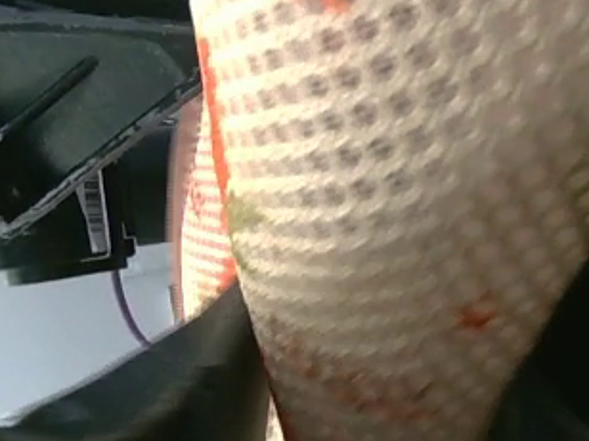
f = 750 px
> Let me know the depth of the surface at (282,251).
From the look of it, the surface at (282,251) is 9.0cm from the camera.
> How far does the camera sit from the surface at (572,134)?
Along the camera's viewing axis, the surface at (572,134) is 7.3cm out.
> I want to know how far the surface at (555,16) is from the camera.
The camera is separated from the surface at (555,16) by 6.5cm.
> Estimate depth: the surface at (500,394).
The photo places the surface at (500,394) at a depth of 9.0cm.
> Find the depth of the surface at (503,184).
From the lens, the surface at (503,184) is about 7.6cm away.
